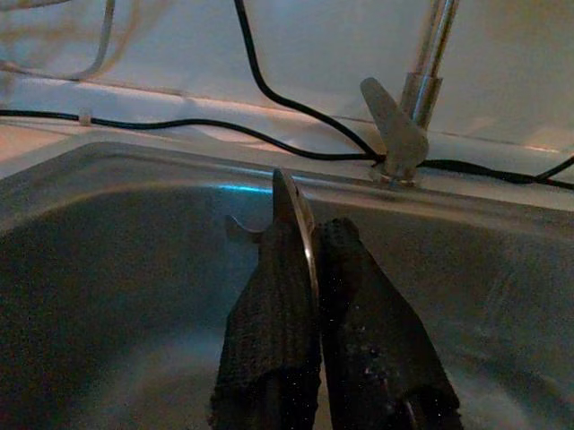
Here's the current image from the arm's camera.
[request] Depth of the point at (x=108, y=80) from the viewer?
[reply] 0.353 m
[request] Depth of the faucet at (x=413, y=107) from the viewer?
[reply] 0.285 m
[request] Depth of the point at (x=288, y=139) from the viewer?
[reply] 0.346 m
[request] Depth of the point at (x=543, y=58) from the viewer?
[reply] 0.309 m
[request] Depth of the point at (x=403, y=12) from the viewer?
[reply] 0.300 m
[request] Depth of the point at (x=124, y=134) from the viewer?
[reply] 0.326 m
